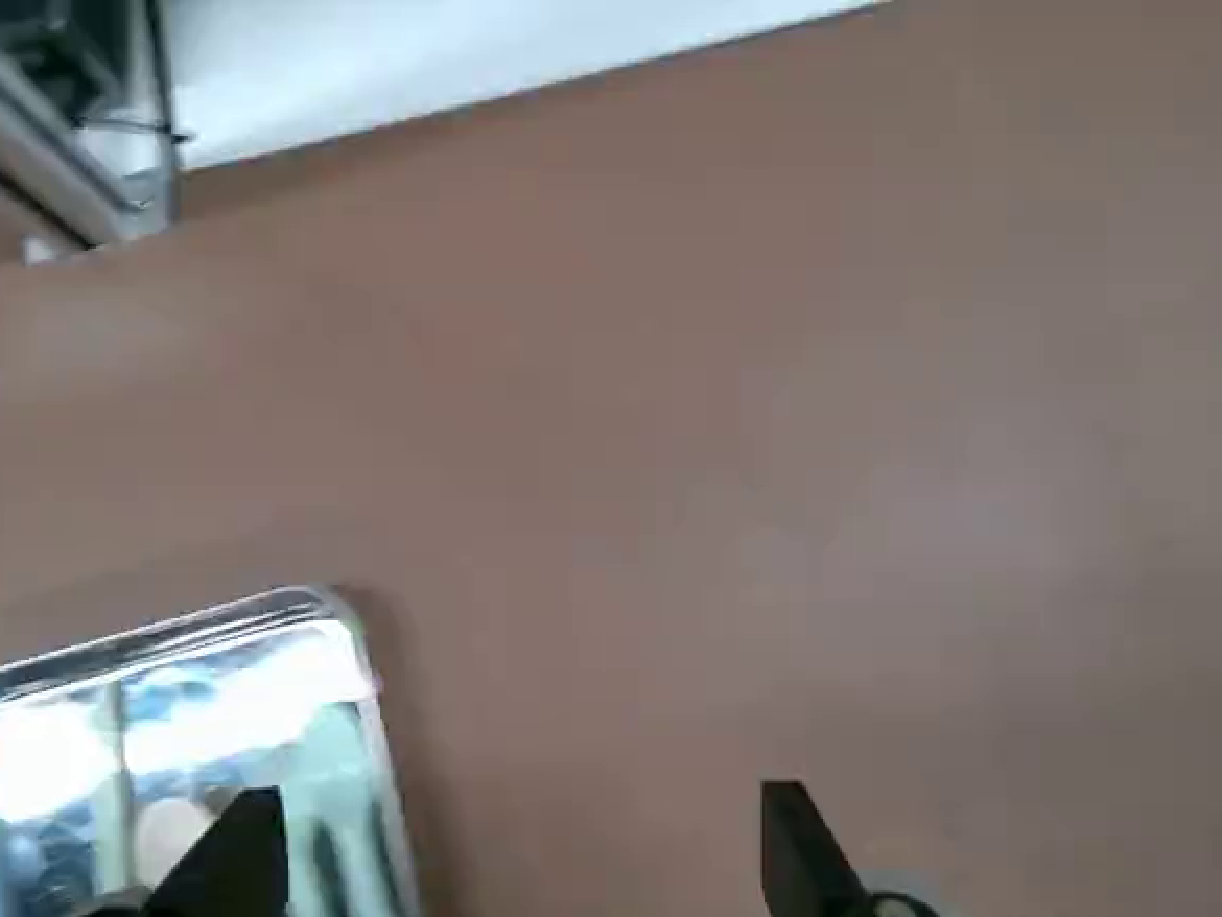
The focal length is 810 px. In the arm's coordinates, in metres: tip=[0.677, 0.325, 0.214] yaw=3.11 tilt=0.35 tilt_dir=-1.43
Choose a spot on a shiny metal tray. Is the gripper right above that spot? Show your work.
Shiny metal tray: pixel (74, 767)
Where the gripper would land: (588, 734)
Offset right in the image ≈ -0.233 m
Offset up in the image ≈ -0.013 m
Image right, in the arm's axes = (cos(yaw), sin(yaw)) = (cos(3.11), sin(3.11)) = (-1.000, 0.032)
Image up, in the arm's axes = (-sin(yaw), cos(yaw)) = (-0.032, -1.000)
Move = offset right × image right + offset up × image up = -0.233 × (-1.000, 0.032) + (-0.013) × (-0.032, -1.000) = (0.233, 0.006) m
Target = tip + move = (0.677, 0.325) + (0.233, 0.006) = (0.910, 0.331) m
Length of the move = √(0.233² + 0.006²) = 0.233 m
Lined up (within 0.02 m)? 0.233 ≥ 0.02, so no
